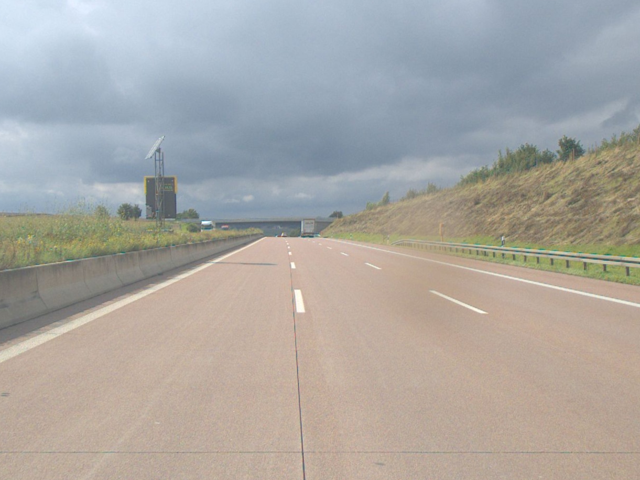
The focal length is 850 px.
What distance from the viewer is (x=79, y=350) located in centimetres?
1056

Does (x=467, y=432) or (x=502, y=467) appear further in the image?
(x=467, y=432)

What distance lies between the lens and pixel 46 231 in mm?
20505

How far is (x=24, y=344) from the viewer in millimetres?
11112

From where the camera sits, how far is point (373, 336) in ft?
39.8

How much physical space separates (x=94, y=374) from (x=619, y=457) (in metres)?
5.32

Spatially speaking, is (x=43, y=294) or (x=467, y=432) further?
(x=43, y=294)

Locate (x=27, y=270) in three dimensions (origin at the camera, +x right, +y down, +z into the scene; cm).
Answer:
(-505, 49, 1468)

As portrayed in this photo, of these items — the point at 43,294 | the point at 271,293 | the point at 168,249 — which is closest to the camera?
the point at 43,294

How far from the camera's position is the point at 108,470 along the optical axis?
212 inches

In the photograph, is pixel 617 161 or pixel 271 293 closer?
pixel 271 293

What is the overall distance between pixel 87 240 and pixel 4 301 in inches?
328

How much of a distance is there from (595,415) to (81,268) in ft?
44.8

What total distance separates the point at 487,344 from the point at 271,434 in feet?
18.7

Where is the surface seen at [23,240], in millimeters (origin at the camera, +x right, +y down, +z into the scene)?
(-5898, 6, 16932)

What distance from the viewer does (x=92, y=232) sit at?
2196cm

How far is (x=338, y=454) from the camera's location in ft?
18.9

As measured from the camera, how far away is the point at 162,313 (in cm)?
1508

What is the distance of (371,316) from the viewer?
14974 mm

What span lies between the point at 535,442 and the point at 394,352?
14.3 ft

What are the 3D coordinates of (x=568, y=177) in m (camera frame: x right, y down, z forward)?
(19.22, -4.59, 65.09)

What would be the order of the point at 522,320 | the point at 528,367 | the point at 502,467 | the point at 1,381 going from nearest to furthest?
the point at 502,467, the point at 1,381, the point at 528,367, the point at 522,320

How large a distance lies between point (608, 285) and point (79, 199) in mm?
14561
